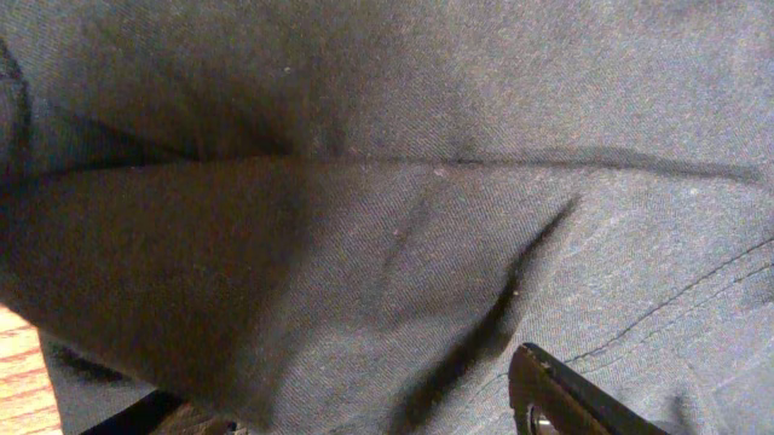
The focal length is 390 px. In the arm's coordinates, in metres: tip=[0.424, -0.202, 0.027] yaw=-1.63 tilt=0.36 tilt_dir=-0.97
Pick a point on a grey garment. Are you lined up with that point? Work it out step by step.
Grey garment: pixel (498, 192)
Spot straight below the gripper: (378, 344)
Offset right in the picture ≈ 0.029 m
Offset up in the picture ≈ 0.039 m
Picture right, in the arm's axes = (cos(yaw), sin(yaw)) = (cos(-1.63), sin(-1.63)) = (-0.059, -0.998)
Picture up, in the arm's axes = (-sin(yaw), cos(yaw)) = (0.998, -0.059)
Move = offset right * picture right + offset up * picture up = 0.029 * (-0.059, -0.998) + 0.039 * (0.998, -0.059) = (0.037, -0.031) m
Target = tip + move = (0.424, -0.202) + (0.037, -0.031) = (0.461, -0.233) m
Length of the move = sqrt(0.037^2 + (-0.031)^2) = 0.048 m
Lined up (within 0.02 m)? 0.048 >= 0.02, so no
